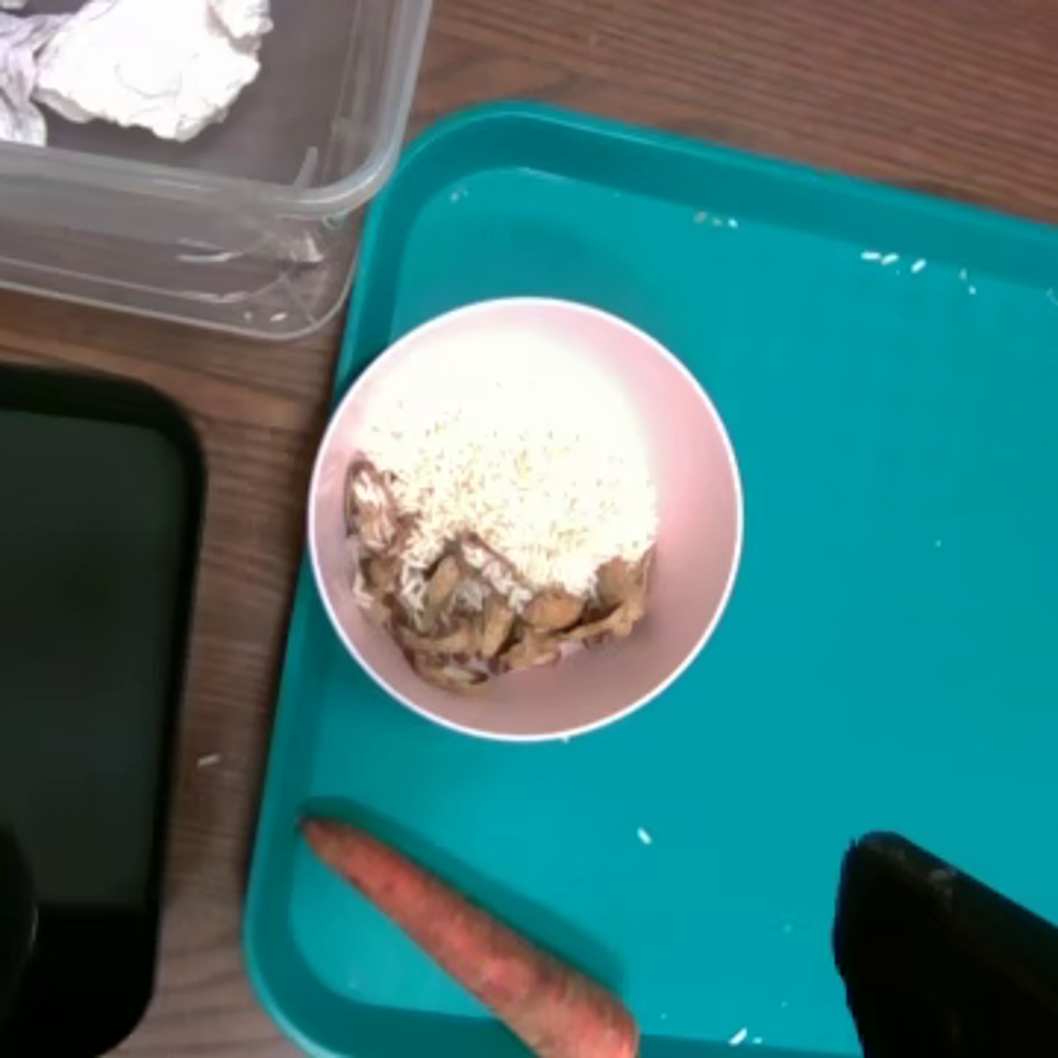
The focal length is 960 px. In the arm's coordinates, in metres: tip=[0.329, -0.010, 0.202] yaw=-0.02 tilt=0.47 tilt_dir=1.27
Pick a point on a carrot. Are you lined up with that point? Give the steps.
Carrot: at (548, 1012)
Where the gripper would land: (350, 654)
Gap right in the picture ~ 0.061 m
Gap up in the picture ~ -0.112 m
Picture right, in the arm's axes = (cos(yaw), sin(yaw)) = (cos(-0.02), sin(-0.02)) = (1.000, -0.020)
Picture up, in the arm's axes = (-sin(yaw), cos(yaw)) = (0.020, 1.000)
Move = gap right * picture right + gap up * picture up = 0.061 * (1.000, -0.020) + (-0.112) * (0.020, 1.000) = (0.059, -0.113) m
Goal = tip + move = (0.329, -0.010) + (0.059, -0.113) = (0.388, -0.123) m
Distance to move = sqrt(0.059**2 + (-0.113)**2) = 0.127 m
Lined up (within 0.02 m)? 0.127 >= 0.02, so no
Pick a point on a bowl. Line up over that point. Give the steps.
Bowl: at (562, 700)
Where the gripper would land: (350, 654)
Gap right in the picture ~ 0.061 m
Gap up in the picture ~ -0.016 m
Picture right, in the arm's axes = (cos(yaw), sin(yaw)) = (cos(-0.02), sin(-0.02)) = (1.000, -0.020)
Picture up, in the arm's axes = (-sin(yaw), cos(yaw)) = (0.020, 1.000)
Move = gap right * picture right + gap up * picture up = 0.061 * (1.000, -0.020) + (-0.016) * (0.020, 1.000) = (0.061, -0.017) m
Goal = tip + move = (0.329, -0.010) + (0.061, -0.017) = (0.390, -0.027) m
Distance to move = sqrt(0.061**2 + (-0.017)**2) = 0.063 m
Already lined up (within 0.02 m)? 0.063 >= 0.02, so no
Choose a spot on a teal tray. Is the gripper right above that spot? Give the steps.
Teal tray: at (1053, 415)
Where the gripper would land: (350, 654)
Gap right in the picture ~ 0.246 m
Gap up in the picture ~ 0.074 m
Picture right, in the arm's axes = (cos(yaw), sin(yaw)) = (cos(-0.02), sin(-0.02)) = (1.000, -0.020)
Picture up, in the arm's axes = (-sin(yaw), cos(yaw)) = (0.020, 1.000)
Move = gap right * picture right + gap up * picture up = 0.246 * (1.000, -0.020) + 0.074 * (0.020, 1.000) = (0.247, 0.069) m
Goal = tip + move = (0.329, -0.010) + (0.247, 0.069) = (0.576, 0.059) m
Distance to move = sqrt(0.247**2 + 0.069**2) = 0.256 m
Lined up (within 0.02 m)? 0.256 >= 0.02, so no
